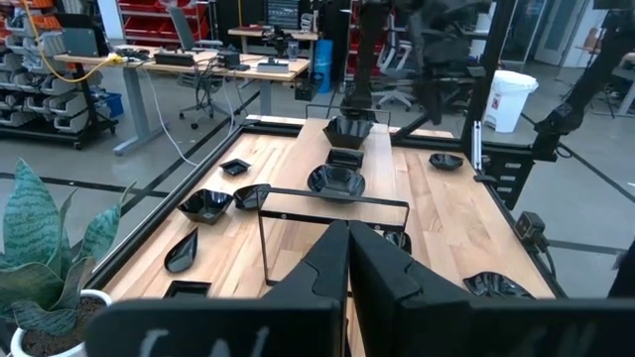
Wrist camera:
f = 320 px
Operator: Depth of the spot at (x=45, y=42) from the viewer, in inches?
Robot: 88.4 in, roughly.
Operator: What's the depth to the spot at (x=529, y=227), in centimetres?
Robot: Around 62.3 cm.
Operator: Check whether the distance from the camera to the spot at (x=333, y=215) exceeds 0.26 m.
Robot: yes
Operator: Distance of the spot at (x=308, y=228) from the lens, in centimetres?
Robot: Estimated at 64.9 cm.
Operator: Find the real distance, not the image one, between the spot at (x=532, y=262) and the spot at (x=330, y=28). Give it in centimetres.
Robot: Roughly 444.1 cm in a straight line.
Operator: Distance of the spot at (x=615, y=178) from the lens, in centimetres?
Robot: That's 271.9 cm.
